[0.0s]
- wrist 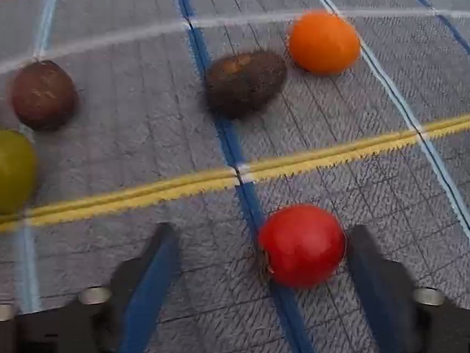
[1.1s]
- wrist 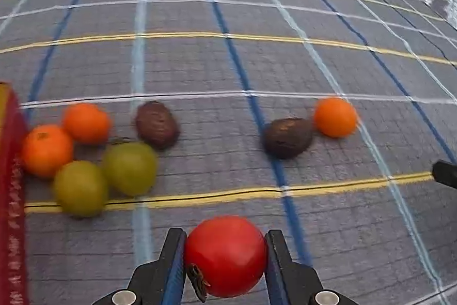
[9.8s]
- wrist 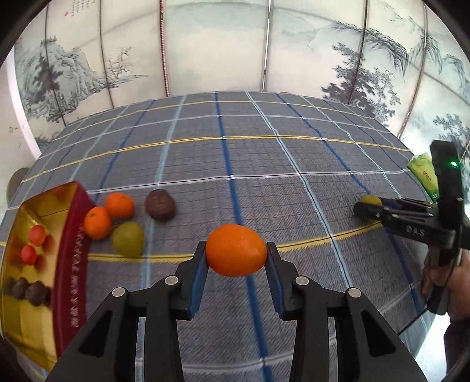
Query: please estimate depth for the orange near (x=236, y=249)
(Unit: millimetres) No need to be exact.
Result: 100mm.
